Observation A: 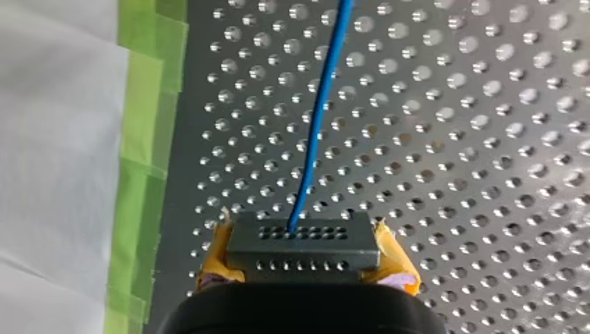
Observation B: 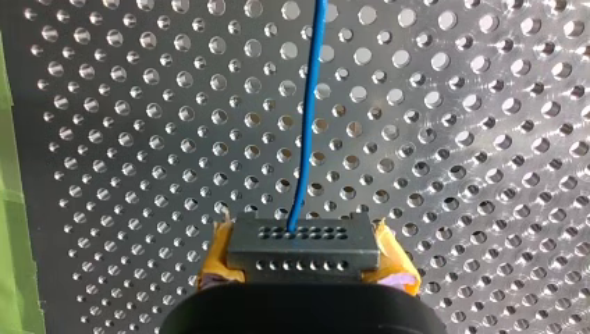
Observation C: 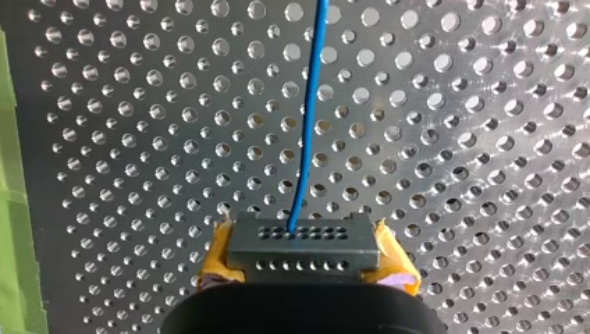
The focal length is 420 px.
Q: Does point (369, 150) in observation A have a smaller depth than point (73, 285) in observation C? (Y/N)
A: Y
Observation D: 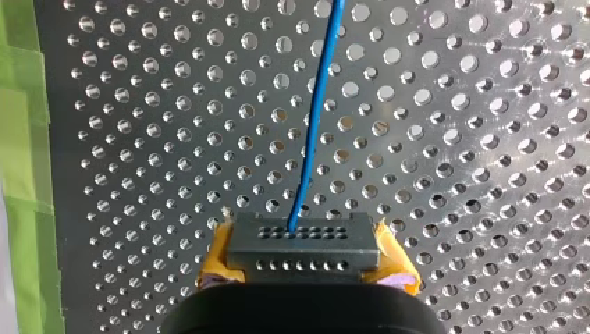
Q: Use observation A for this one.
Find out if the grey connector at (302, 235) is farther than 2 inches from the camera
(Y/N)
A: Y
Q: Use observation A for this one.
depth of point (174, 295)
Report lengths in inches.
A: 14.1 inches
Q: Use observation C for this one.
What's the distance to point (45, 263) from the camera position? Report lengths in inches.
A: 12.3 inches
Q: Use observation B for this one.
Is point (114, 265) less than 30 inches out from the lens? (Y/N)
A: Y
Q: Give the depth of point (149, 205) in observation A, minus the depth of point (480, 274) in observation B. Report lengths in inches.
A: 2.6 inches
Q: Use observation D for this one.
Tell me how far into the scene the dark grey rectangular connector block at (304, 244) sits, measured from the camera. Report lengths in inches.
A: 4.6 inches
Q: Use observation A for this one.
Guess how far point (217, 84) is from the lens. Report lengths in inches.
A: 11.0 inches
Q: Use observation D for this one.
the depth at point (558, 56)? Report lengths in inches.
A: 8.4 inches
